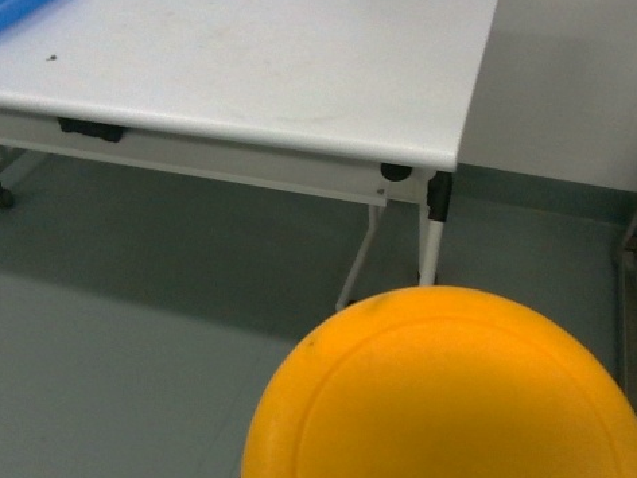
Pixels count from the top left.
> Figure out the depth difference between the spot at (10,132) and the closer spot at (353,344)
84.9 cm
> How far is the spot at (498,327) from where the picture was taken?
7.5 cm
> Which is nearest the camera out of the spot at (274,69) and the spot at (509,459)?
the spot at (509,459)
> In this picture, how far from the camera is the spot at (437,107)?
59.7 cm
